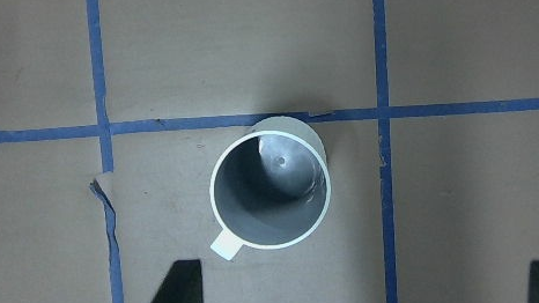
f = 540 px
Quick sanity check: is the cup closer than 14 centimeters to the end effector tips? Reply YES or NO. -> NO.
